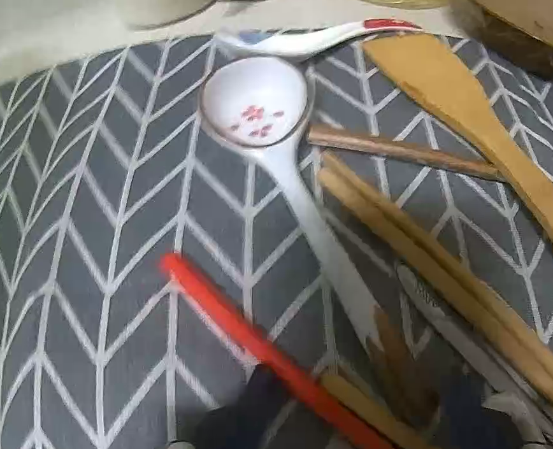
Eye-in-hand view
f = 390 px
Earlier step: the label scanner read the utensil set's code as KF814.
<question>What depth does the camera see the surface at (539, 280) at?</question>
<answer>132 mm</answer>
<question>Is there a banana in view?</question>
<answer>No, there isn't</answer>
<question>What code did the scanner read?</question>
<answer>KF814</answer>
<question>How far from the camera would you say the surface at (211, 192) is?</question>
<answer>162 mm</answer>
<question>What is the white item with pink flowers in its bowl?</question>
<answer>A ladle</answer>
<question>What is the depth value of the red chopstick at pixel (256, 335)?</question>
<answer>128 mm</answer>
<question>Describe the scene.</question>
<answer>Several kitchen utensils lie on a dark grey cloth with a pale zigzag pattern. They include a flowered white ladle, a smaller spoon, a wooden spatula and several sticks that look like chopsticks, one of them bright red. Parts of some other items show along the top edge, and dark gripper fingers are at the bottom.</answer>
